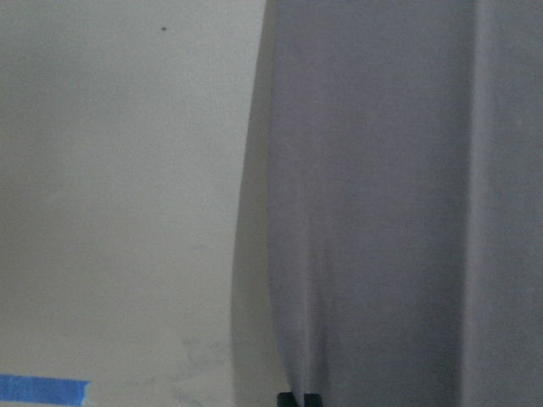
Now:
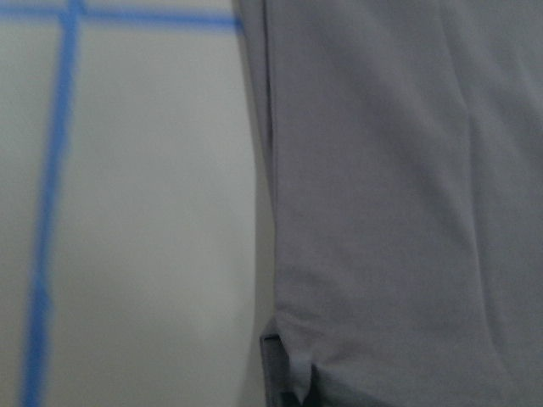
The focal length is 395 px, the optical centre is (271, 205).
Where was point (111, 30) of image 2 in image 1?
out of view
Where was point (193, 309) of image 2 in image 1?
out of view
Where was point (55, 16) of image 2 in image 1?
out of view
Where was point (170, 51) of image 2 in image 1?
out of view
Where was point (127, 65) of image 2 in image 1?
out of view
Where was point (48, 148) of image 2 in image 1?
out of view
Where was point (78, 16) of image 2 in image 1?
out of view
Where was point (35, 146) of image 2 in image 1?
out of view
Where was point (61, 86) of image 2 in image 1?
out of view
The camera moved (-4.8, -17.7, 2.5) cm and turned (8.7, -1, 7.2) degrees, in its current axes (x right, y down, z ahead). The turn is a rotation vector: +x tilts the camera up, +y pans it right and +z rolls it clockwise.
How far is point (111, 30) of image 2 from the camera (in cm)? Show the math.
Same point in image 1: out of view, so can't triangulate
Depth ≈ 22.5 cm
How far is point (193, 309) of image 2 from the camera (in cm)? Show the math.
Same point in image 1: out of view, so can't triangulate
Depth ≈ 19.0 cm
